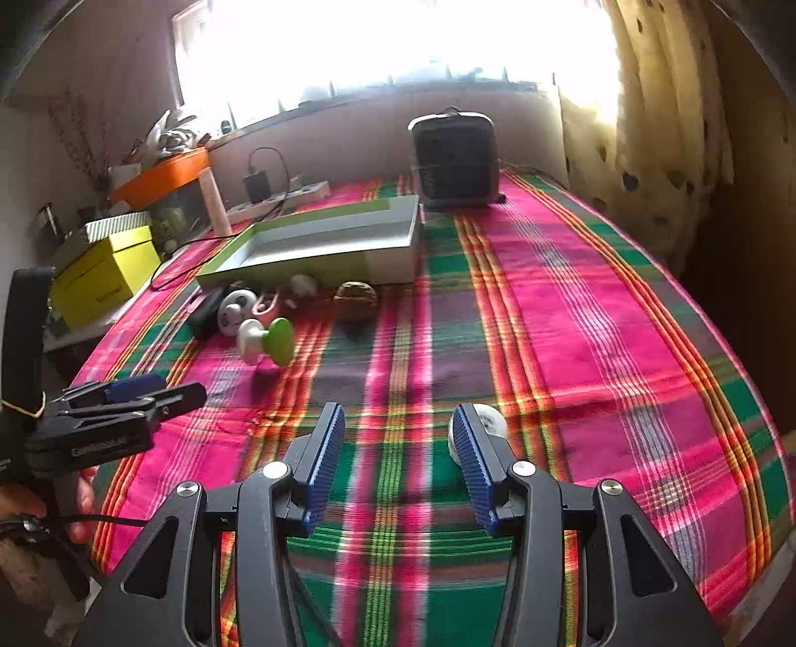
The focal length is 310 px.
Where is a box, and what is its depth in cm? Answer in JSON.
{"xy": [371, 259], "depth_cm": 25.0}
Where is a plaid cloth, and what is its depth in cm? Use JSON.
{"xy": [532, 311], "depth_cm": 21.0}
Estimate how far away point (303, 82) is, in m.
0.542
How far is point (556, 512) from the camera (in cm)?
5.7
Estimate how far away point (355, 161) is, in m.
0.646
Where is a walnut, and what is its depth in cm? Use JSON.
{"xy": [354, 299], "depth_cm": 21.8}
